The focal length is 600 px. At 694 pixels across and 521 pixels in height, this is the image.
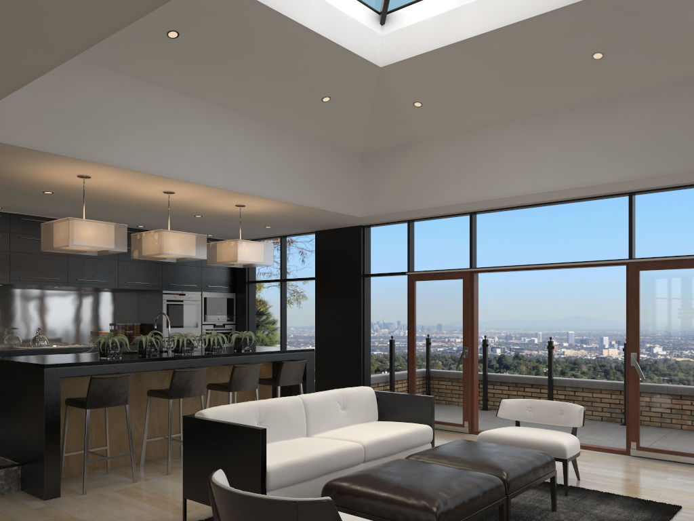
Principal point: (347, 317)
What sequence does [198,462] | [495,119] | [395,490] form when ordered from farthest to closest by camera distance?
[495,119] → [198,462] → [395,490]

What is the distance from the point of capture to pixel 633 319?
6148 mm

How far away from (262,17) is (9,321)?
218 inches

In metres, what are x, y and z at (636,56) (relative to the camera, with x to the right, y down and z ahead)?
(2.51, -2.26, 5.19)

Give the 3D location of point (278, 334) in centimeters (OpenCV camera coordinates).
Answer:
(-110, 27, 963)

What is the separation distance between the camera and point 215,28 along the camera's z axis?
4913 mm

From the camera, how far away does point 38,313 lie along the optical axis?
831 centimetres

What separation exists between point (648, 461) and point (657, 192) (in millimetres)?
2717

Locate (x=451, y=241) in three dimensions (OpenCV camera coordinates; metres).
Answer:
(1.32, -0.97, 7.61)

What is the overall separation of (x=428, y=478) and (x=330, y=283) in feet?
18.0

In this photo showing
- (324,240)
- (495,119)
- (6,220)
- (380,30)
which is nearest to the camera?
(380,30)

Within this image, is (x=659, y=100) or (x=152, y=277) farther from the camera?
(x=152, y=277)

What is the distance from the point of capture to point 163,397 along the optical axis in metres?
5.57

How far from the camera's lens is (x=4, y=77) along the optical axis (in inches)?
128

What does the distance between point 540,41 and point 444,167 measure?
6.37ft

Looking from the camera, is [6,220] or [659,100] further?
[6,220]

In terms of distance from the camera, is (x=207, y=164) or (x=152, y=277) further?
(x=152, y=277)

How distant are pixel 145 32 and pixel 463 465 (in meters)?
4.12

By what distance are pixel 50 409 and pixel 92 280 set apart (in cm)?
384

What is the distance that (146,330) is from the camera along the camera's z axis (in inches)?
367

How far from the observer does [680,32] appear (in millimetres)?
4842

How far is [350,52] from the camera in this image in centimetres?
562

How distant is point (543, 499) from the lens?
4.66m
